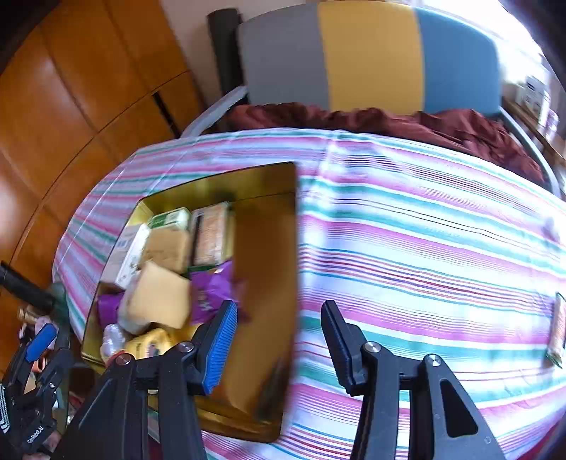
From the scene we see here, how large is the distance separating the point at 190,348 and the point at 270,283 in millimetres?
155

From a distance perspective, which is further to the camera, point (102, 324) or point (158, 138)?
point (158, 138)

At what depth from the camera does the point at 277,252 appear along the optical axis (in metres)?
0.24

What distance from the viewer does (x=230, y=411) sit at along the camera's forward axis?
0.16 m

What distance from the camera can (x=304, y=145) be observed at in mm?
350

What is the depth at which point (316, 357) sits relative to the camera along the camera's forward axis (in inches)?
6.79

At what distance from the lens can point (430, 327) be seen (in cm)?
15.9

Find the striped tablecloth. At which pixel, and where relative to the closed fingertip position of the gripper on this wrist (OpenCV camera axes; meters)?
(424, 247), offset (0.162, -0.035, 0.074)

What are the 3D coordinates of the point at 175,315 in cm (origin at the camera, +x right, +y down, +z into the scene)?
(-10.6, 7.0, 19.9)

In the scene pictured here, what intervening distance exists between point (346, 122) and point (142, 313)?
445 millimetres

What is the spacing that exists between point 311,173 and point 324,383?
0.881 feet

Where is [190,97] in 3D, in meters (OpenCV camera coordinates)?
(-0.539, -0.917, 1.029)

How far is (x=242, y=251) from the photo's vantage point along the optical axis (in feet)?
0.84

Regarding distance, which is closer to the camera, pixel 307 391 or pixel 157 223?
pixel 307 391

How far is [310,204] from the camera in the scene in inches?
10.70

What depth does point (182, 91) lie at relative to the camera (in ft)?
3.13

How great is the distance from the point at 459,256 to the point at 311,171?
0.23 meters

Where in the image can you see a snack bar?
(556, 325)

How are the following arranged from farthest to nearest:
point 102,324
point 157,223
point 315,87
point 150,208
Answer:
1. point 315,87
2. point 150,208
3. point 157,223
4. point 102,324
